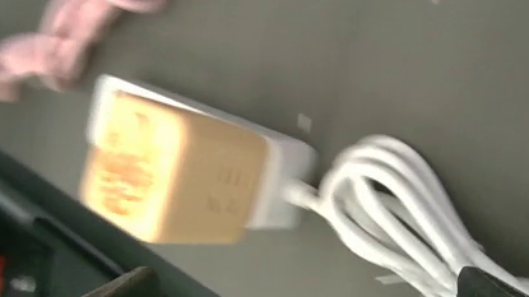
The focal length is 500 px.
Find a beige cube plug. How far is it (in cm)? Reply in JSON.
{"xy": [171, 173], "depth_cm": 20.2}
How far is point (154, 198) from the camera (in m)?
0.20
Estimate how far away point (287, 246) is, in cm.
28.2
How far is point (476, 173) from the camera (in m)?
0.22
